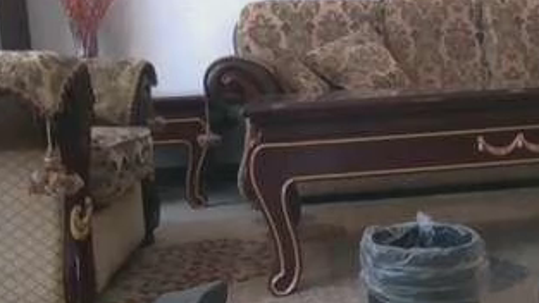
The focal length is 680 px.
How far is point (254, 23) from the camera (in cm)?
344.4
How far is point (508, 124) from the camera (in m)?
1.80
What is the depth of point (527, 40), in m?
3.53
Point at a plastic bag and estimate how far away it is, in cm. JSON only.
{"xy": [422, 265], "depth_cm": 119.7}
